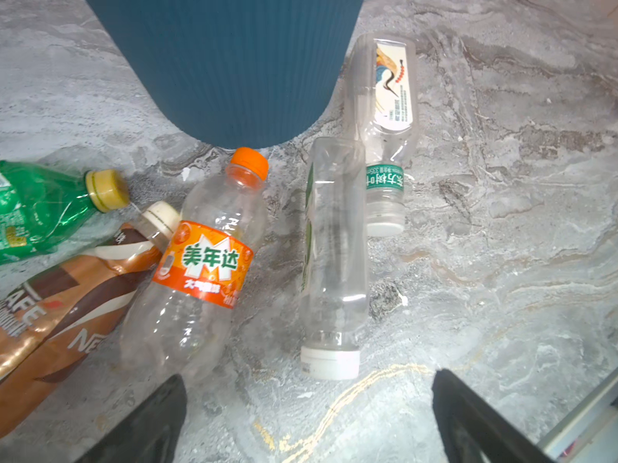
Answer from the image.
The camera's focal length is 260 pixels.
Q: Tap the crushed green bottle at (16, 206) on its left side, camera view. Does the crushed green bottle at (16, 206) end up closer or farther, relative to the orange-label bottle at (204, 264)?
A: closer
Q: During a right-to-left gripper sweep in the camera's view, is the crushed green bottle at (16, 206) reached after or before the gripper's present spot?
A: after
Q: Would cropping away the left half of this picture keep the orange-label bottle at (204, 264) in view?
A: no
